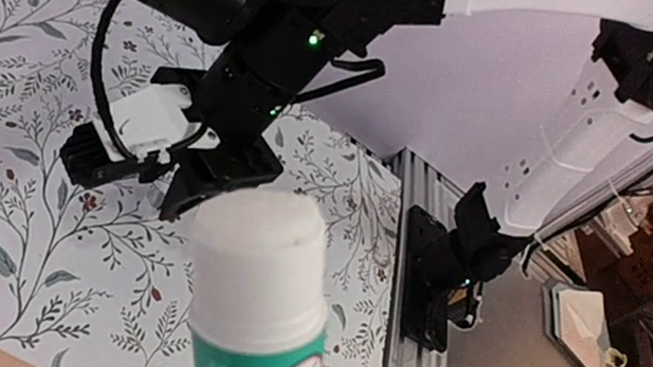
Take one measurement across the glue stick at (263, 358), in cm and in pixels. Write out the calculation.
True size: about 1.7 cm
Edge pixels: (194, 358), (321, 358)
Size in the image = 321 - 194 = 127 px
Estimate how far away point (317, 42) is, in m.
0.274
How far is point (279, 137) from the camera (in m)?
0.567
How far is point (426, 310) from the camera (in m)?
0.516
